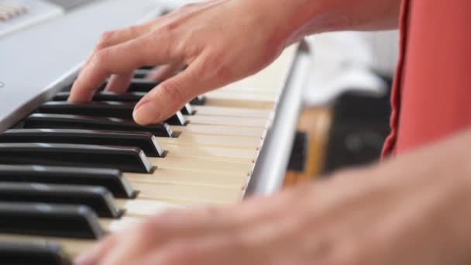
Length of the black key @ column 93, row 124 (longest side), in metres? 0.083 metres.
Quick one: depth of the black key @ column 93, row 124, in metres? 0.497 metres.
